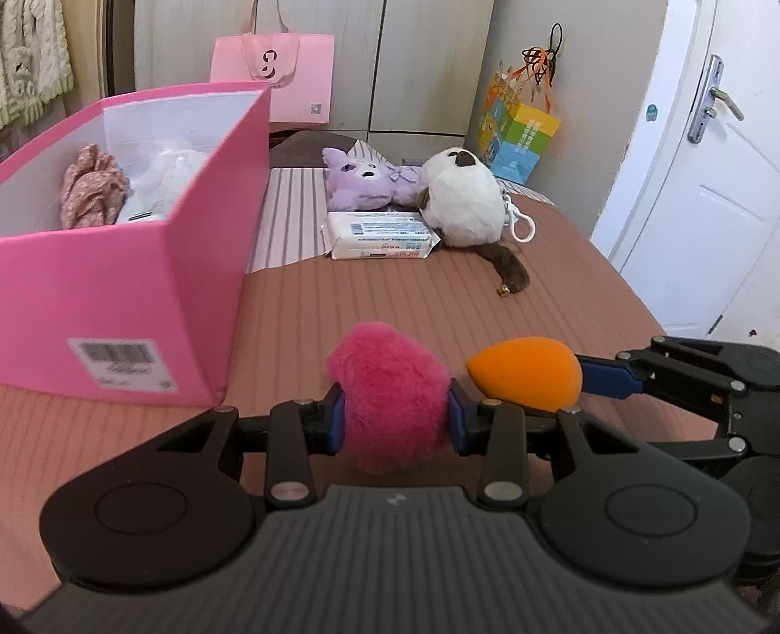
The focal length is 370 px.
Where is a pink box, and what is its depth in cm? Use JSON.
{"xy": [126, 313], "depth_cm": 11.1}
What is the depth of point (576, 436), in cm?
7.5
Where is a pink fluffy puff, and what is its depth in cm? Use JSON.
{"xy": [394, 382], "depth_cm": 13.3}
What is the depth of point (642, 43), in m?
0.422
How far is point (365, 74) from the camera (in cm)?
88.9
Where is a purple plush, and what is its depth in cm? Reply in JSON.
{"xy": [359, 183], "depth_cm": 30.9}
